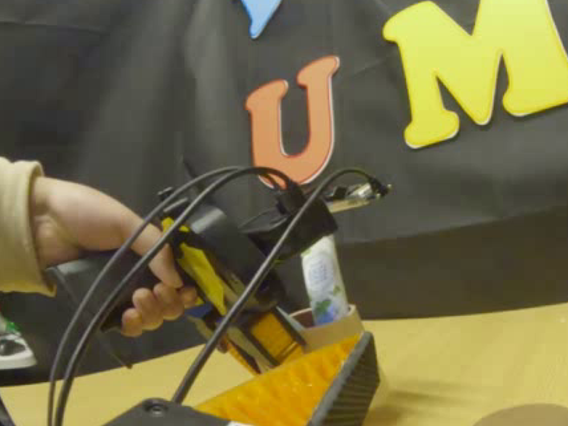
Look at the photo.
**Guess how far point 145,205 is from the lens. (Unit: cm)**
132.2 cm

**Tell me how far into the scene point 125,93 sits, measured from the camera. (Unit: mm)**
1323 mm

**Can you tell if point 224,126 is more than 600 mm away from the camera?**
Yes

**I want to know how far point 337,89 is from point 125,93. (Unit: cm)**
80.2 cm

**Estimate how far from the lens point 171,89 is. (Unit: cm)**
141.3 cm

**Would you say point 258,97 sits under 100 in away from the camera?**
Yes

